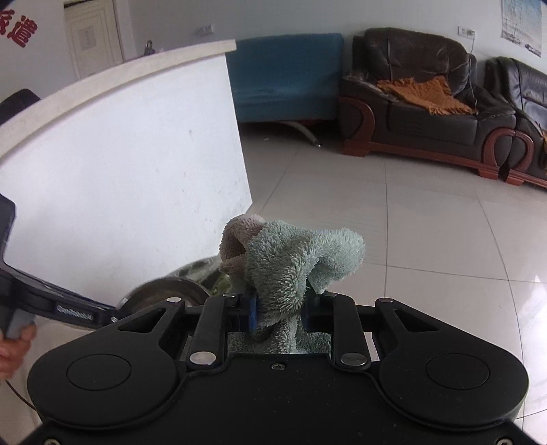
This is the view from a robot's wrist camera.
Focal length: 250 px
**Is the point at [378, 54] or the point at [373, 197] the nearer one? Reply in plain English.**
The nearer one is the point at [373, 197].

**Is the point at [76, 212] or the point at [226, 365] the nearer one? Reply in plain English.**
The nearer one is the point at [226, 365].

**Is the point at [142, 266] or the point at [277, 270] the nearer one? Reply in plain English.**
The nearer one is the point at [277, 270].

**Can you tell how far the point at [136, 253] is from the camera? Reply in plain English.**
Close to 64.9 cm.

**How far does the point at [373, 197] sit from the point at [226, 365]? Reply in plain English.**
They're about 136.8 cm apart.

